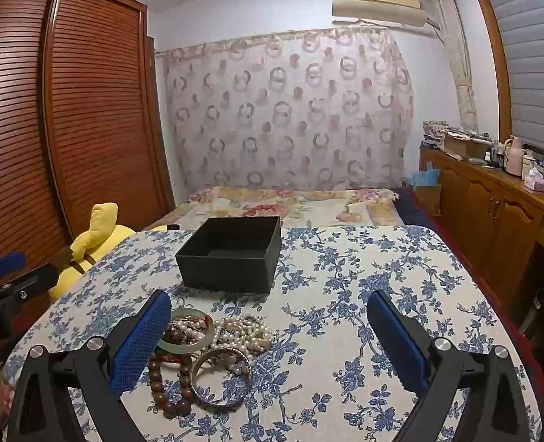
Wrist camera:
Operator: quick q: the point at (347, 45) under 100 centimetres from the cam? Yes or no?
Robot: No
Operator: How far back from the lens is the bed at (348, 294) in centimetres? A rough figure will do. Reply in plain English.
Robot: It's roughly 29 centimetres from the lens.
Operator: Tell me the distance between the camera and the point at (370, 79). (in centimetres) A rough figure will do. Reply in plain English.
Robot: 175 centimetres from the camera.
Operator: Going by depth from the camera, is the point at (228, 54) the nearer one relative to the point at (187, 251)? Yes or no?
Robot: No
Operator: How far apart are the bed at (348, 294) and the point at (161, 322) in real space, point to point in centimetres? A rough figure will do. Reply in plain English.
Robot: Roughly 25 centimetres in a straight line.
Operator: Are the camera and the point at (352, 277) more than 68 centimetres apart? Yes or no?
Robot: No
